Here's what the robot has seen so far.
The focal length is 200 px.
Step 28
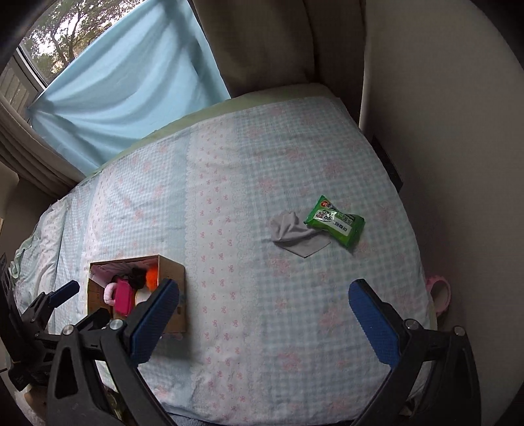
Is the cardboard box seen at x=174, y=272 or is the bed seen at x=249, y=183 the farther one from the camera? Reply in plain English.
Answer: The bed is the more distant one.
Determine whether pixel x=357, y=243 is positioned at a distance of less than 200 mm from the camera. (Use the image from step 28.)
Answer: no
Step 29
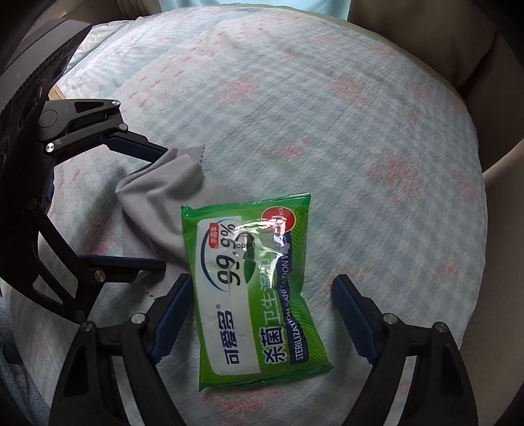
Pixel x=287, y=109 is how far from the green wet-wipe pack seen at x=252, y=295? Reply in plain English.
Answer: Somewhere around 154 mm.
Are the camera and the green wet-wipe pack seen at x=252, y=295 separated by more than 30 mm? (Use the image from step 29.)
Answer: yes
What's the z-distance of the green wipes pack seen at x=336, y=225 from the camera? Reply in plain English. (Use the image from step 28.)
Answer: About 379 mm from the camera.
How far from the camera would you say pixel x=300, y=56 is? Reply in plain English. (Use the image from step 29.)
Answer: It's 189 mm away.
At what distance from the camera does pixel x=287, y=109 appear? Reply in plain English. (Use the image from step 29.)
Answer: It's roughly 157 mm from the lens.
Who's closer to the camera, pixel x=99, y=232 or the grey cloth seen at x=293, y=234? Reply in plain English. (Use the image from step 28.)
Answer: The grey cloth seen at x=293, y=234 is the nearer one.
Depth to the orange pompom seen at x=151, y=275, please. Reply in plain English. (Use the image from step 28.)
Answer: Maybe 394 mm.
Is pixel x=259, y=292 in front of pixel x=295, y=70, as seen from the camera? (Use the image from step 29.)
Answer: yes
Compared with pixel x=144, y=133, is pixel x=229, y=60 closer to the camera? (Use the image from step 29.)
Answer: no
